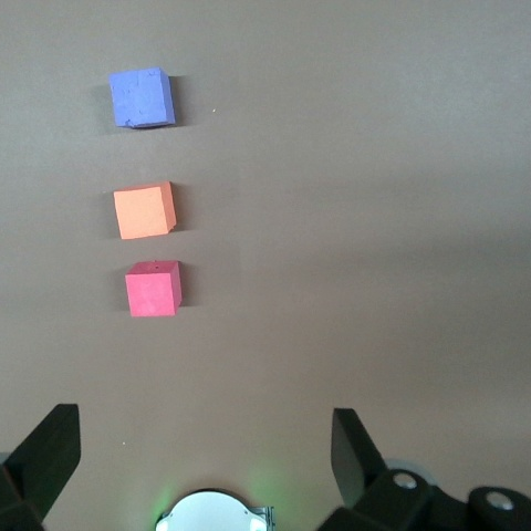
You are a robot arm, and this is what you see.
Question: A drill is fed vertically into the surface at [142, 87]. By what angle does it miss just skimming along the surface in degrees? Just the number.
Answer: 89

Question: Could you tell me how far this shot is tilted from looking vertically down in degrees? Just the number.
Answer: 16

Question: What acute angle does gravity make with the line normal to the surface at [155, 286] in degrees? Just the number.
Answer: 1

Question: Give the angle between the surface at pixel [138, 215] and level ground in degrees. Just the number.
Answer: 2

